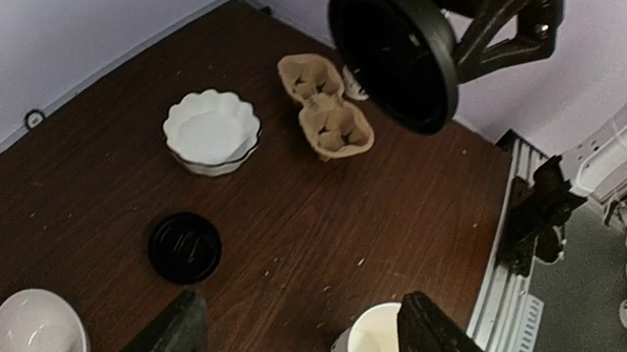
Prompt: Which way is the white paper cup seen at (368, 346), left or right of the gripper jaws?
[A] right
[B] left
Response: [A]

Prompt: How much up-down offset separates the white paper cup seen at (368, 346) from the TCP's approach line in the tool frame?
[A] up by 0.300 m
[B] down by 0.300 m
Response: [B]

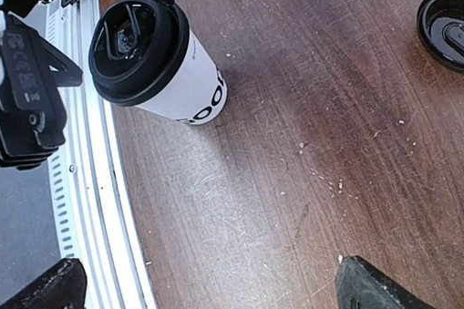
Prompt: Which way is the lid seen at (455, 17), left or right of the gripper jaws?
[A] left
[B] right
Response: [B]

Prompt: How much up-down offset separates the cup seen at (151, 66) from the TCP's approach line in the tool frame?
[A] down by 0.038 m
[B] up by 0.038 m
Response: [B]

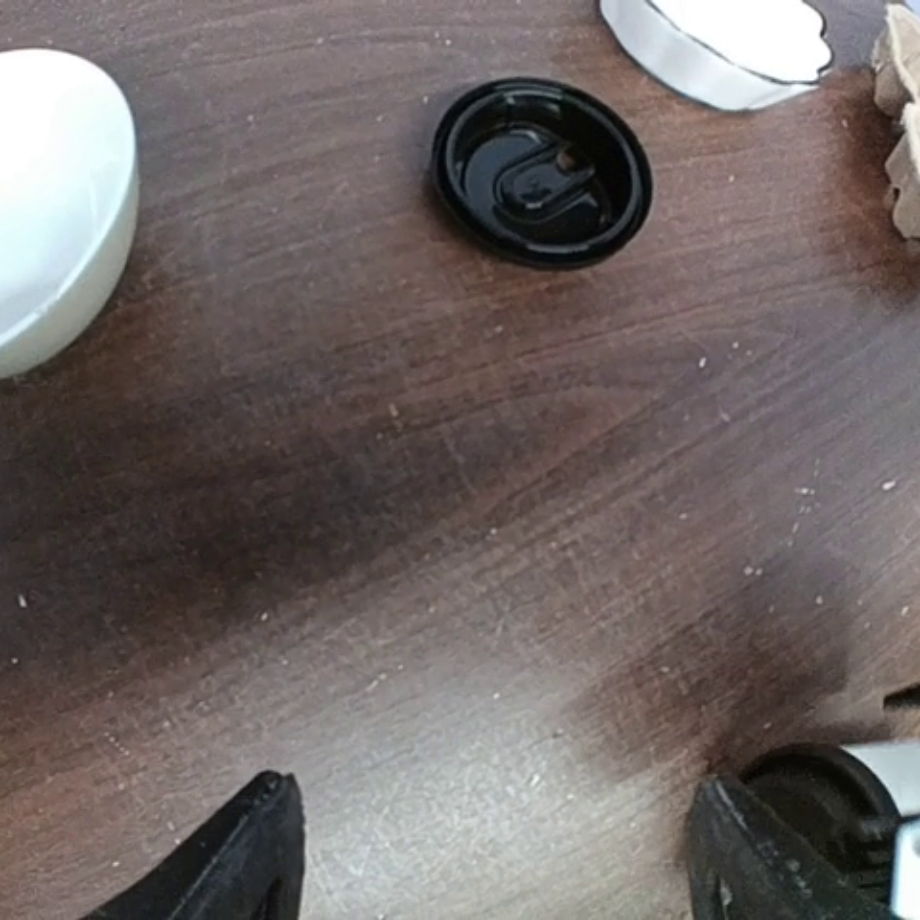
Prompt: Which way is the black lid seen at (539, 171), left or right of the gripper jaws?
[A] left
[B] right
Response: [B]

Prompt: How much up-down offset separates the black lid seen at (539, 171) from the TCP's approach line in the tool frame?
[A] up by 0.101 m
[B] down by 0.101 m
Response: [A]

